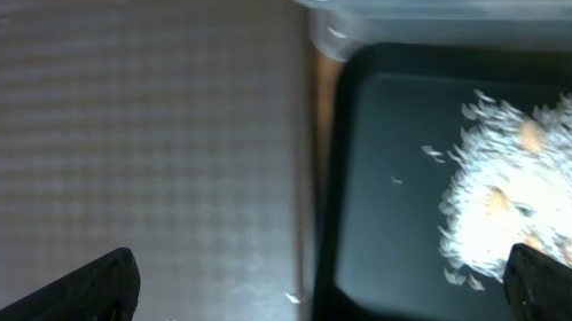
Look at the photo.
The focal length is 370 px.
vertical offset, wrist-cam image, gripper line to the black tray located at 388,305 down 0.121 meters
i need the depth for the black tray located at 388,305 around 0.236 meters
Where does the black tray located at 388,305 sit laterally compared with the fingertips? right 0.046 meters
